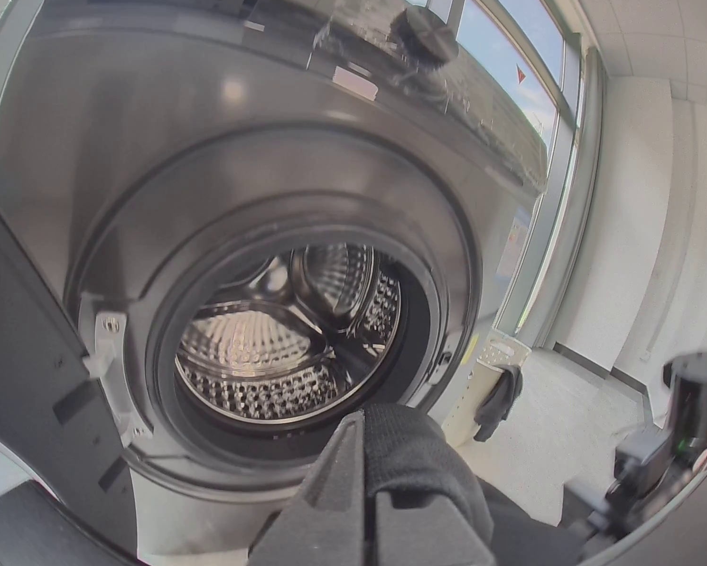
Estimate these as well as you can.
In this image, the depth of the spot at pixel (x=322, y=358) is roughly 24.1 inches.
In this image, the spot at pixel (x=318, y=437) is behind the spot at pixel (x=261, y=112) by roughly 7.6 inches.
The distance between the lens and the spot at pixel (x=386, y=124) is 6.7 inches.
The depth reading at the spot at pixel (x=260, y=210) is 6.4 inches.
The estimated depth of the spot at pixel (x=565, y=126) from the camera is 56.6 inches.
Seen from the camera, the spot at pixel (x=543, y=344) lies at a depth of 71.7 inches.
